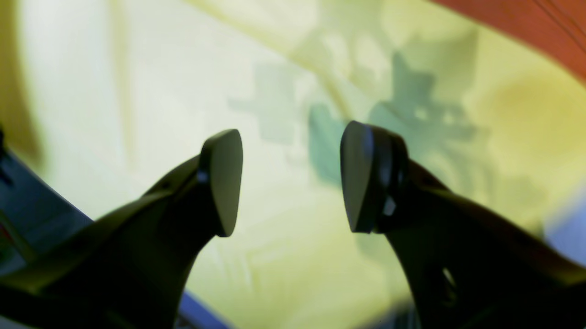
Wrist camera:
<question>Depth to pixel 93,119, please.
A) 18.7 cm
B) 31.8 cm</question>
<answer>B</answer>
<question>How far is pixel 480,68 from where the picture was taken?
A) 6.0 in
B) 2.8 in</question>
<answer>A</answer>
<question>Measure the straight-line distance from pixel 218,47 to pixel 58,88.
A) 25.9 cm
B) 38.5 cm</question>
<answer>A</answer>
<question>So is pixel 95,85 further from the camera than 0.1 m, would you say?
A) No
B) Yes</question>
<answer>B</answer>
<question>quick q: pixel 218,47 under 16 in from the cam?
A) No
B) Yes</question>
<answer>B</answer>
